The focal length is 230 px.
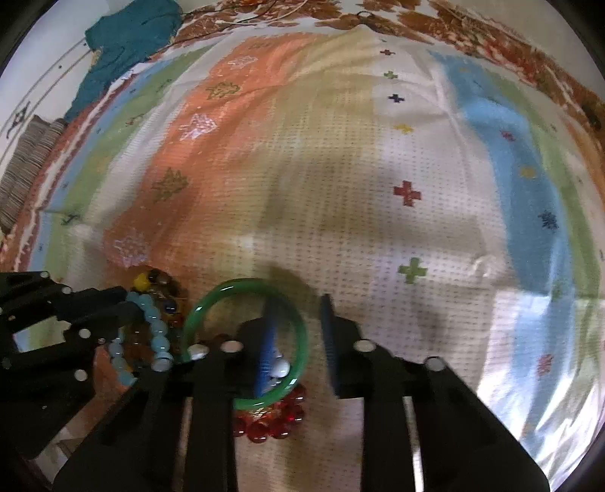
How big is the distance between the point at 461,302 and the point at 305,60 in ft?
0.962

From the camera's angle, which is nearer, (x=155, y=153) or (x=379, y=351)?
(x=379, y=351)

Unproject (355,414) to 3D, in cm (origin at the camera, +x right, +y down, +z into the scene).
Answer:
(2.8, 8.9, 9.8)

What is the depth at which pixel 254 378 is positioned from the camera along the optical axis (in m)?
0.068

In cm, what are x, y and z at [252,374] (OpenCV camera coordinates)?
(-1.7, 4.2, 6.9)

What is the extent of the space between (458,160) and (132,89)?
1.771 ft

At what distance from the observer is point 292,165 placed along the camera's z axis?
156mm

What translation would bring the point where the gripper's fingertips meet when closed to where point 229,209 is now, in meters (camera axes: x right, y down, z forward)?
(-0.048, -0.062, 0.015)

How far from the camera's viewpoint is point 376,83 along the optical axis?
18.6 cm

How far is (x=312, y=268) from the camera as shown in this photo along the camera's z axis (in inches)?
4.89

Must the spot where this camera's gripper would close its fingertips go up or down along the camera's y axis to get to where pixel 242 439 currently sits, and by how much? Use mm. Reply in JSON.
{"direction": "down", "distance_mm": 77}

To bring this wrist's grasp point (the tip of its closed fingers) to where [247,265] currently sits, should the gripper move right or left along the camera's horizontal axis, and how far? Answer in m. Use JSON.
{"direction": "left", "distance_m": 0.032}

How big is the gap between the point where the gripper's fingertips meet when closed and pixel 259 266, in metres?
0.036

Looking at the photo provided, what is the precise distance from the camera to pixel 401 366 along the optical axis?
2.65 inches

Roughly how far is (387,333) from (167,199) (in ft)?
0.600

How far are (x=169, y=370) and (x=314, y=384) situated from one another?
76 millimetres

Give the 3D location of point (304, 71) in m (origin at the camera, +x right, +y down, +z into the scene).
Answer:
(0.003, -0.197, 0.206)

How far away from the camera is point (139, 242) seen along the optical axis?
0.141m

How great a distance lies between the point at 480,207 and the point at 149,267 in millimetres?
239

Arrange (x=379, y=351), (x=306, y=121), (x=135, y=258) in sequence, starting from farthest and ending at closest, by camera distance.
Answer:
(x=306, y=121)
(x=135, y=258)
(x=379, y=351)

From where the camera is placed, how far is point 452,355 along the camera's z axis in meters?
0.096

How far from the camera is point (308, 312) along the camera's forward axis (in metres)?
0.121

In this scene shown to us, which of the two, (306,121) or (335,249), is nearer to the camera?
(335,249)

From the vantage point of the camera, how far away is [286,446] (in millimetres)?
96

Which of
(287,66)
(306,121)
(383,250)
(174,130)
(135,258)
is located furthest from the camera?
(287,66)

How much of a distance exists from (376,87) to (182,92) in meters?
0.233
